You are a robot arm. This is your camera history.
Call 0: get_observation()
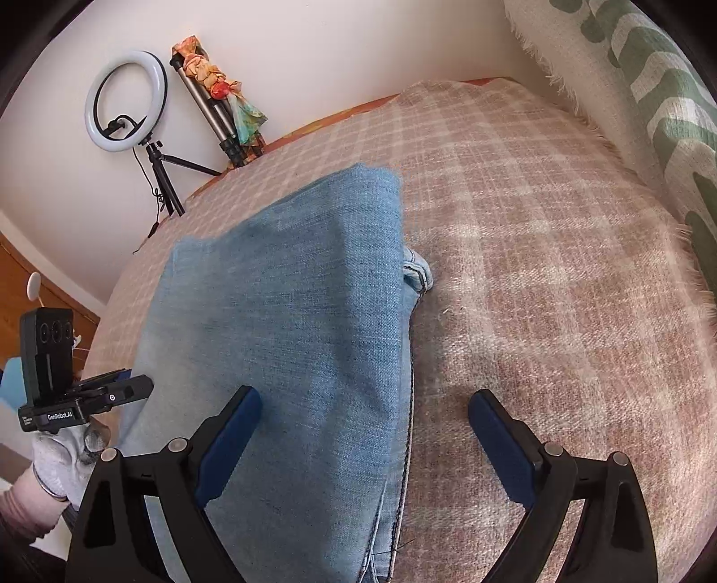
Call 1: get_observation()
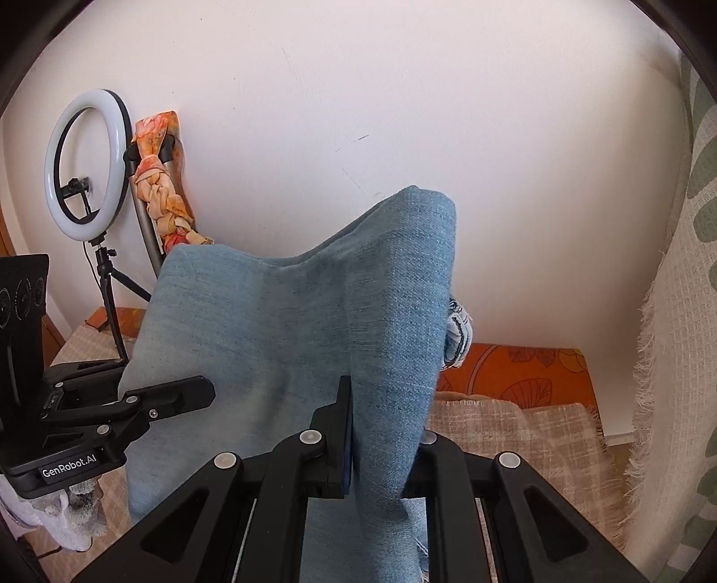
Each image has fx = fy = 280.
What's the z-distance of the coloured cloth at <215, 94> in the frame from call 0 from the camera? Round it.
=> about 33 centimeters
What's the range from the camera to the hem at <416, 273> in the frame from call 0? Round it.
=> about 13 centimeters
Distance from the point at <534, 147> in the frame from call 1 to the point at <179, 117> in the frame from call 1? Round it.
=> about 37 centimeters
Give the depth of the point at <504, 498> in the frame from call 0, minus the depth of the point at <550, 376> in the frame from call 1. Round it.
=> -19 centimeters
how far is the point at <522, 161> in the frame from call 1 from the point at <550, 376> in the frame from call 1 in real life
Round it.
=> about 25 centimeters
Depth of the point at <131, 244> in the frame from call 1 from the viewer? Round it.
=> about 35 centimeters
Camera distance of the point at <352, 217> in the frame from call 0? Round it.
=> about 10 centimeters
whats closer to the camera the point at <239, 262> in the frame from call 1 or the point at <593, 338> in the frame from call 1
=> the point at <239, 262> in the frame from call 1
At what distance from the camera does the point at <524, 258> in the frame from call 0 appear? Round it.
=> about 14 centimeters
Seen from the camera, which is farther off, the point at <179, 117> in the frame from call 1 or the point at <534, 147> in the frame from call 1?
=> the point at <179, 117> in the frame from call 1
